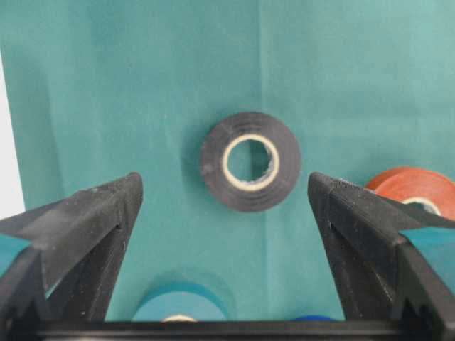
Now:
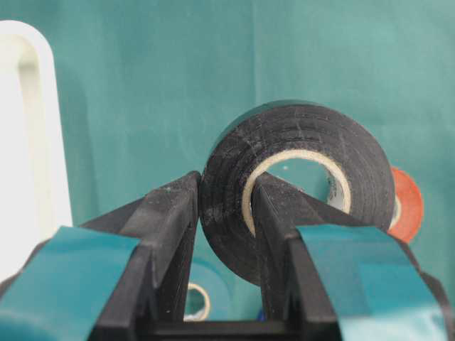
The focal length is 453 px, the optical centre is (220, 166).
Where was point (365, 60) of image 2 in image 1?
[400, 34]
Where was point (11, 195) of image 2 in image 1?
out of view
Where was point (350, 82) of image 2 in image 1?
[380, 63]
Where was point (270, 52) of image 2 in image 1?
[279, 25]
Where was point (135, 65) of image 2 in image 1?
[108, 44]
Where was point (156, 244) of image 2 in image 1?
on the gripper
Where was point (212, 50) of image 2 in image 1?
[206, 24]
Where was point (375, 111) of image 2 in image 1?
[411, 100]
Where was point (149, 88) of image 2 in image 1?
[127, 73]
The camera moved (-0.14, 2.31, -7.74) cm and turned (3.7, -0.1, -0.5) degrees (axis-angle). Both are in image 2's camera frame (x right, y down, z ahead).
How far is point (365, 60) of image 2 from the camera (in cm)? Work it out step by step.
Match in image 1: (400, 34)
Lens distortion: small
Corrected for the turn = (400, 34) rotated by (-3.7, 0.1, 0.5) degrees = (399, 67)
Parallax in x = 399 − 365 = 34 px
Pixels from centre = 399 − 220 = 179 px
Depth = (focal length × move right − pixels from centre × move ahead) / parallax = (453 × (-0.14) − 179 × (-7.74)) / 34 = (-63.42 − (-1385.46)) / 34 = 1322.04 / 34 = 38.9 cm
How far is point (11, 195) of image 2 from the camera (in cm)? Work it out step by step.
Match in image 1: out of view, so can't triangulate
Estimated depth ≈ 38.6 cm
